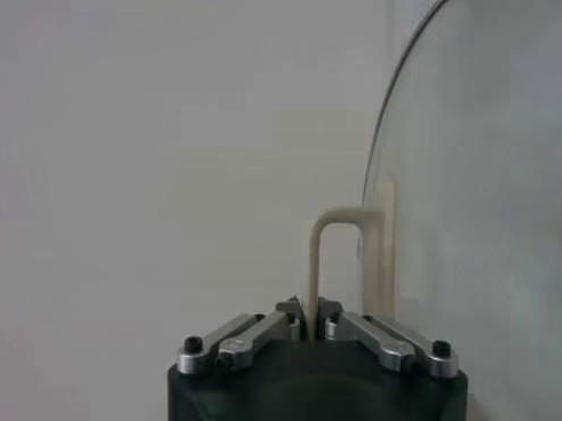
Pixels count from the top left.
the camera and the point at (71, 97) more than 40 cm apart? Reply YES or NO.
YES
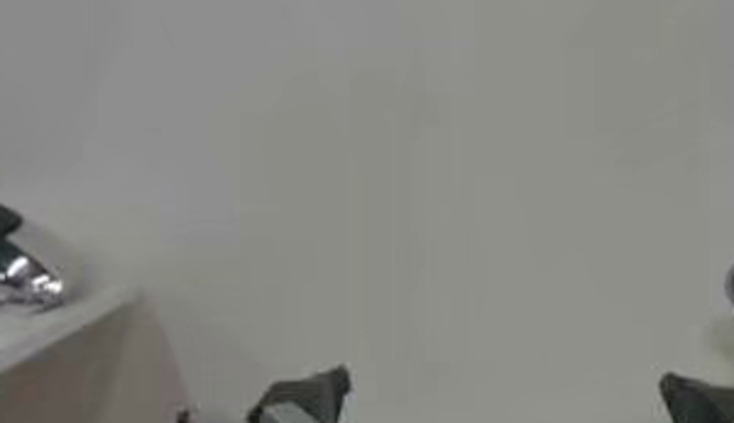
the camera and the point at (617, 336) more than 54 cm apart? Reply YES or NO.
YES
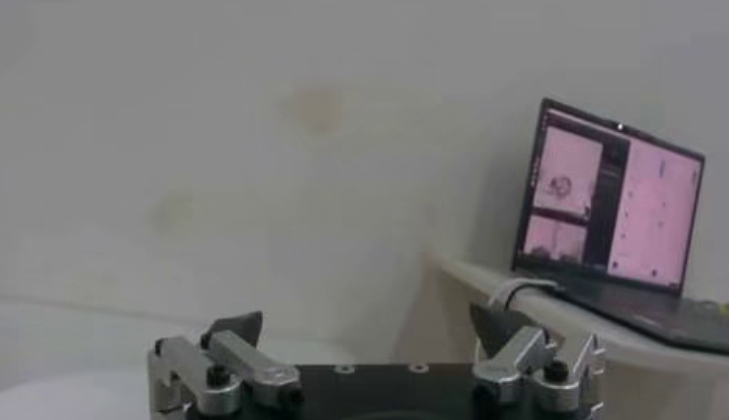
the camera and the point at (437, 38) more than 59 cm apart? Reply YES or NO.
YES
